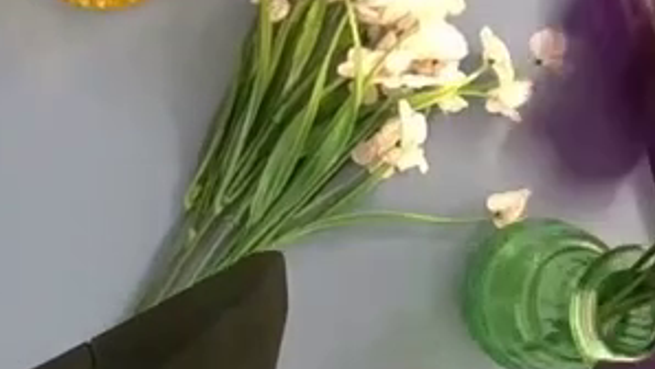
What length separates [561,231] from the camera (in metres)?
0.295

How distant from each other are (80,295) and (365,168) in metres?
0.141

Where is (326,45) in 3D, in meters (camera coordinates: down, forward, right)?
(-0.070, 0.362, 0.001)

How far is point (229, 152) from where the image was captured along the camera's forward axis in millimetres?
354

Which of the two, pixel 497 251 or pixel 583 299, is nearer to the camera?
pixel 583 299

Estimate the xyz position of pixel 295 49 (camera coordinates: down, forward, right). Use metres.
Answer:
(-0.067, 0.362, -0.014)

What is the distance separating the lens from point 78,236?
1.143ft

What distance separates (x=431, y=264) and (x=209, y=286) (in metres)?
0.284

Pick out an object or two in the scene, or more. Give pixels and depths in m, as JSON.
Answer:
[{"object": "white spray", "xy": [322, 108], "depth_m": 0.355}, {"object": "green vase", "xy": [528, 299], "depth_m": 0.296}]

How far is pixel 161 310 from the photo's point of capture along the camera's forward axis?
0.088 m

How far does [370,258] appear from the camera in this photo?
36.5 cm

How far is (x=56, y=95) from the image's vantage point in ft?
1.190

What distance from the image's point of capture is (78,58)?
36.9 cm

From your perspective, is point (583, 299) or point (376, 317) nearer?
point (583, 299)

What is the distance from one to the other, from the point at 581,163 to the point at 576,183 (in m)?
0.013

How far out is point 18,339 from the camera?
33.4 centimetres

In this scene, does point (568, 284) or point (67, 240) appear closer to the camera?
point (568, 284)
